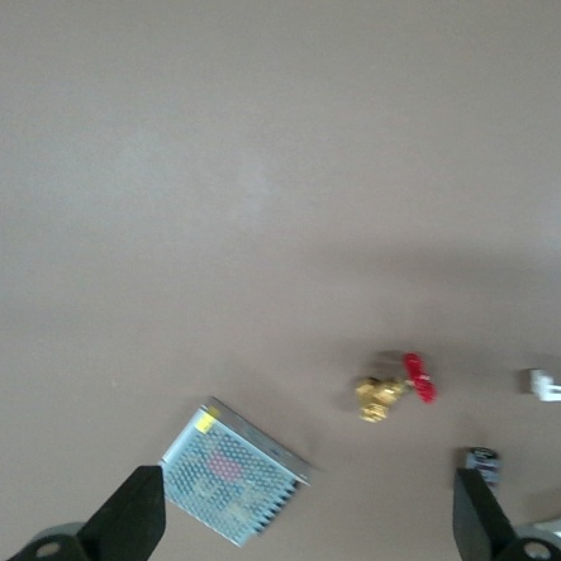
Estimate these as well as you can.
Question: How far are the gripper fingertips from the red valve?
A. 20.4 cm
B. 49.1 cm
C. 31.7 cm
Answer: C.

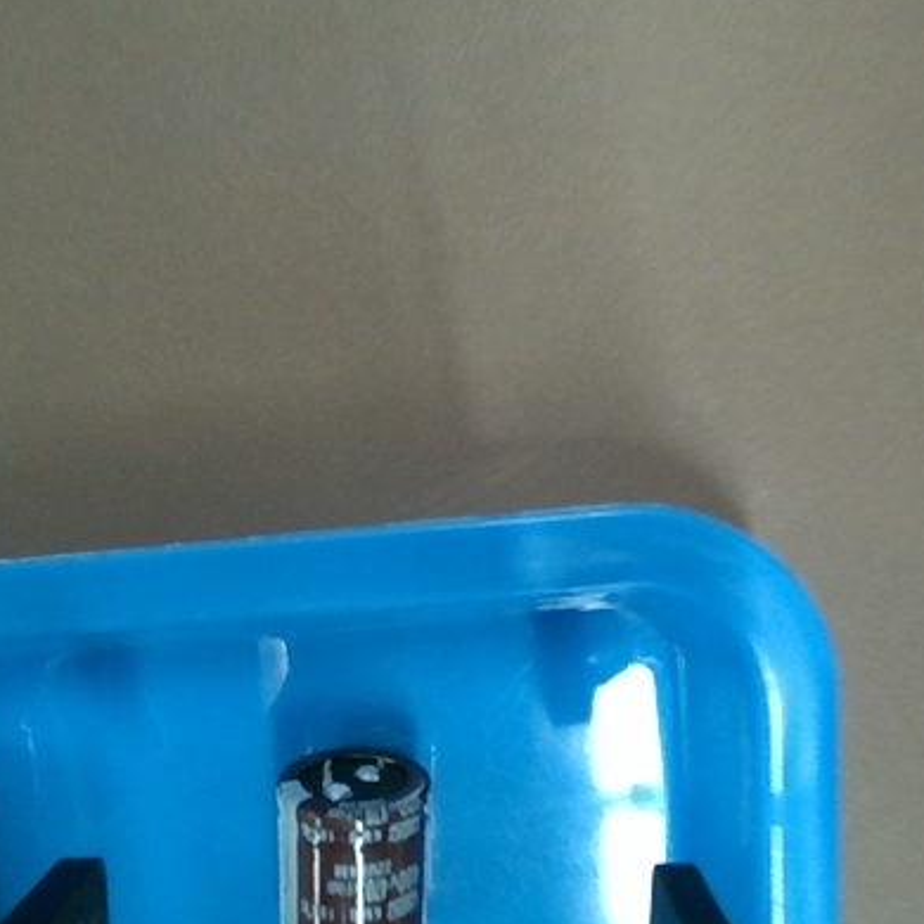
Question: How far are the gripper fingertips from the dark brown capacitor at x=351, y=804?
A. 2.0 cm
B. 3.5 cm
Answer: A.

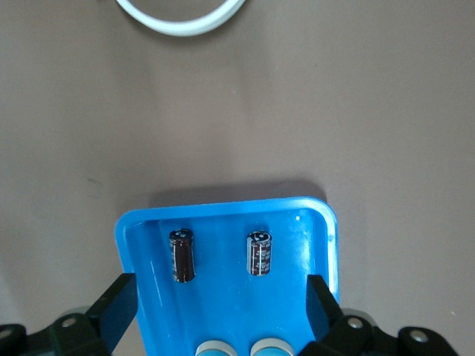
Question: How far are the gripper fingertips from the white curved bracket?
A. 36.9 cm
B. 24.5 cm
Answer: B.

